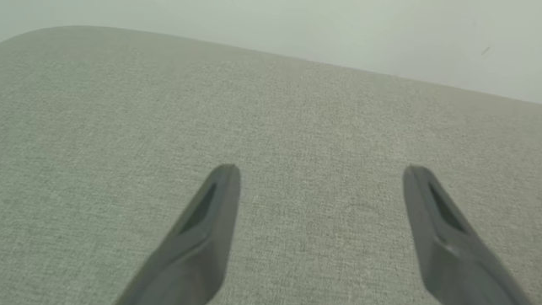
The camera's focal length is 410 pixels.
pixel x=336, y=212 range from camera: 24.0 cm
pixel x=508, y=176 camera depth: 28.5 cm
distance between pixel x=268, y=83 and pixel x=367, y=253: 20.2 cm
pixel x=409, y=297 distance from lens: 20.0 cm
